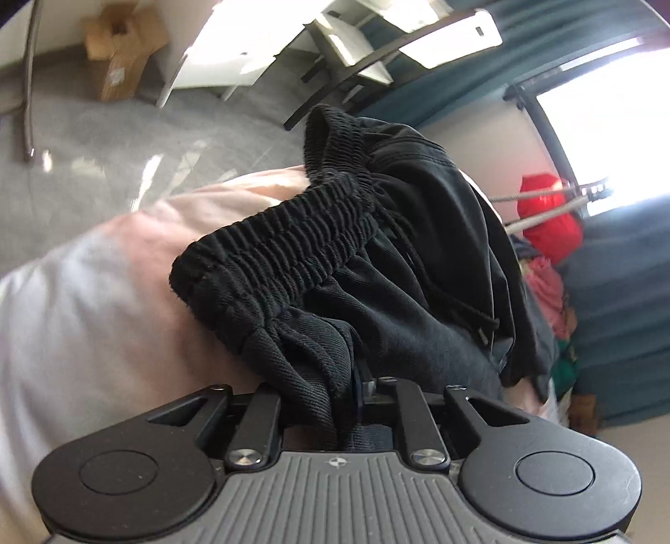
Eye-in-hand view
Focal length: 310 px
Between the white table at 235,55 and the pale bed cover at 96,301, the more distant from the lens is the white table.
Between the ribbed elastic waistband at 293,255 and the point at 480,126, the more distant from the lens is the point at 480,126.
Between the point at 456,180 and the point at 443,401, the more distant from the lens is the point at 456,180.
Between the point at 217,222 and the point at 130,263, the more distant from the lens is the point at 217,222.
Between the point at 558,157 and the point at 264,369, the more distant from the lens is the point at 558,157.
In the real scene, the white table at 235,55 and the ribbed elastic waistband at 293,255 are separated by ninety-nine centimetres, point to point.
